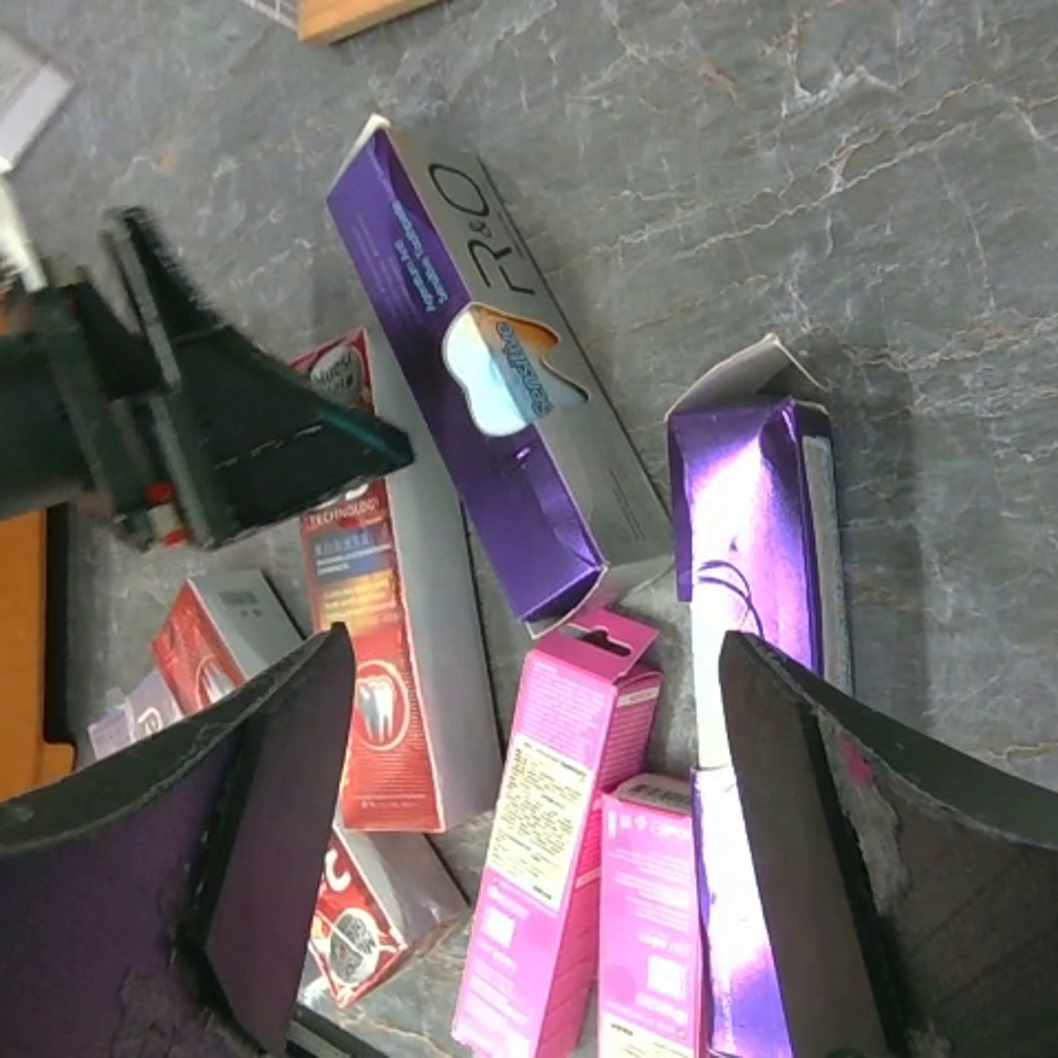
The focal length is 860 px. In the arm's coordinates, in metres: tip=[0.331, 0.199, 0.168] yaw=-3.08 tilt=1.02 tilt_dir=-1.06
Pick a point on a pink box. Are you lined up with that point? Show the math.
Pink box: at (651, 935)
Going straight down, the gripper lands at: (763, 608)
Error right in the picture ≈ -0.047 m
Error up in the picture ≈ -0.109 m
Picture right, in the arm's axes = (cos(yaw), sin(yaw)) = (cos(-3.08), sin(-3.08)) = (-0.998, -0.062)
Picture up, in the arm's axes = (-sin(yaw), cos(yaw)) = (0.062, -0.998)
Move = error right * picture right + error up * picture up = -0.047 * (-0.998, -0.062) + (-0.109) * (0.062, -0.998) = (0.040, 0.112) m
Target = tip + move = (0.331, 0.199) + (0.040, 0.112) = (0.371, 0.311) m
Length of the move = sqrt(0.040^2 + 0.112^2) = 0.119 m
Lined up (within 0.02 m)? 0.119 >= 0.02, so no
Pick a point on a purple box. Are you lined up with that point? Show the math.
Purple box: at (750, 450)
Going straight down, the gripper lands at: (763, 608)
Error right in the picture ≈ -0.001 m
Error up in the picture ≈ 0.043 m
Picture right, in the arm's axes = (cos(yaw), sin(yaw)) = (cos(-3.08), sin(-3.08)) = (-0.998, -0.062)
Picture up, in the arm's axes = (-sin(yaw), cos(yaw)) = (0.062, -0.998)
Move = error right * picture right + error up * picture up = -0.001 * (-0.998, -0.062) + 0.043 * (0.062, -0.998) = (0.004, -0.043) m
Target = tip + move = (0.331, 0.199) + (0.004, -0.043) = (0.335, 0.156) m
Length of the move = sqrt(0.004^2 + (-0.043)^2) = 0.043 m
Lined up (within 0.02 m)? 0.043 >= 0.02, so no
